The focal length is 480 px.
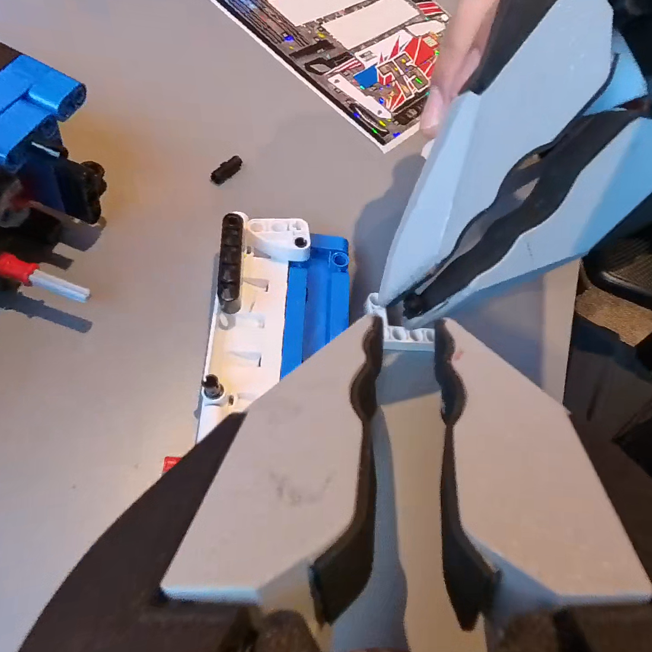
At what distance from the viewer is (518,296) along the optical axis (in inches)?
9.49

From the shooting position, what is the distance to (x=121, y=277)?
190 millimetres

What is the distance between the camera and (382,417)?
18.8cm

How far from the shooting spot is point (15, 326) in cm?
17.3

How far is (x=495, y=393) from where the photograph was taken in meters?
0.10

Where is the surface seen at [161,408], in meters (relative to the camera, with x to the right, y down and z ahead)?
(-0.052, 0.029, 0.170)

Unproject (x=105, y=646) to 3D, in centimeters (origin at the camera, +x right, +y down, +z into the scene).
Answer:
(-2.6, 3.9, 6.1)

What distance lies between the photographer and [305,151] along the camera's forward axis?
0.25 metres

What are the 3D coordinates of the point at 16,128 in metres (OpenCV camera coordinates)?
(-0.079, -0.051, 0.151)

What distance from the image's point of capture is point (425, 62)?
31.7 centimetres

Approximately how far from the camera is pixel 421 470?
0.594ft

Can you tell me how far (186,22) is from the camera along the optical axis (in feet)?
0.87
